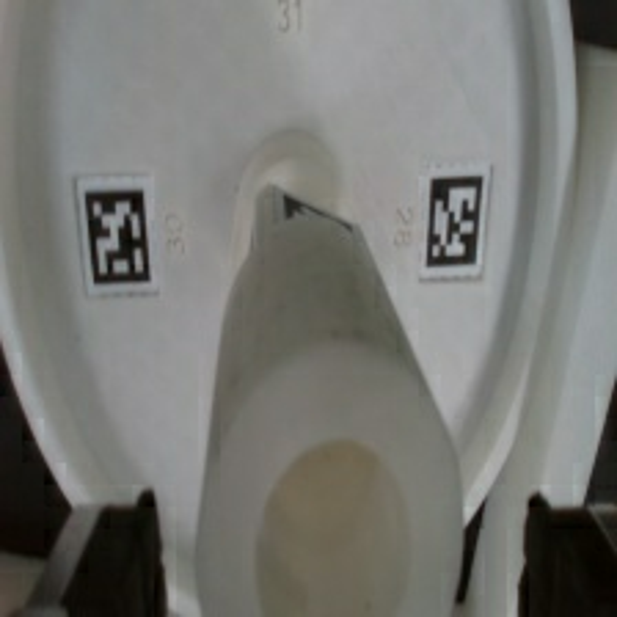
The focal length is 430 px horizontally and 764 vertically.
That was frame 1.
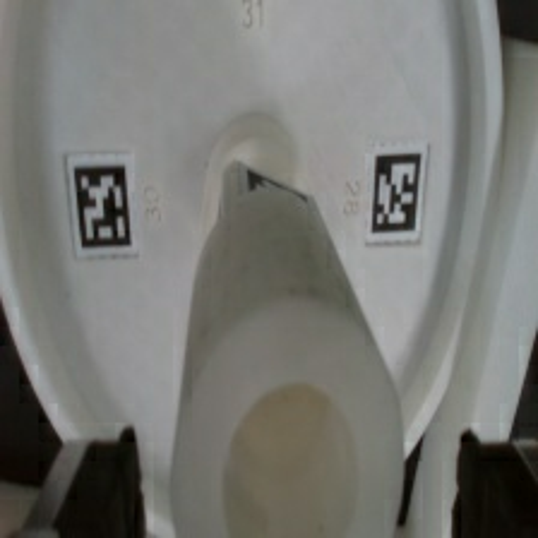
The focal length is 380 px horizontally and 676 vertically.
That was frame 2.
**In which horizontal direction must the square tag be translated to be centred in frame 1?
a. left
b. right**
b

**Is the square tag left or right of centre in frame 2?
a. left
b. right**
a

